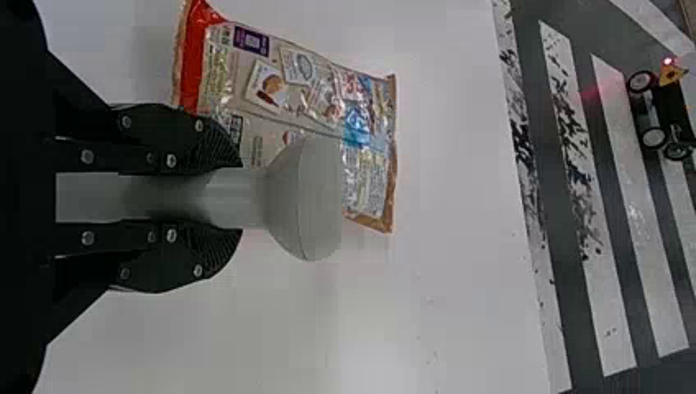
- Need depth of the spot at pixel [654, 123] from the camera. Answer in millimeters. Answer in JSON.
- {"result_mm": 3249}
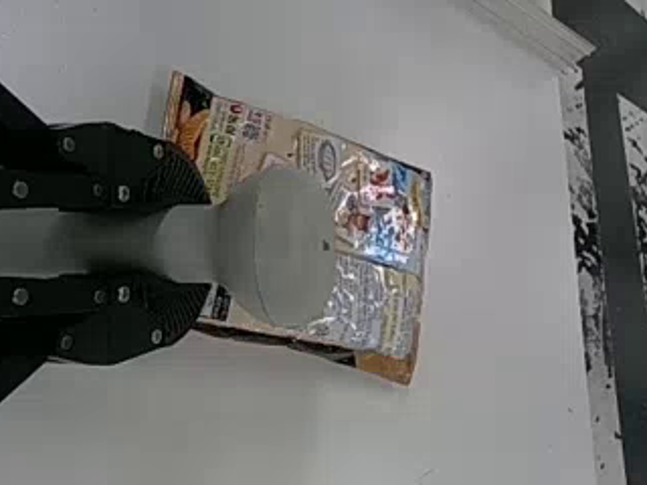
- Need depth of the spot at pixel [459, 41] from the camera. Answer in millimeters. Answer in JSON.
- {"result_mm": 482}
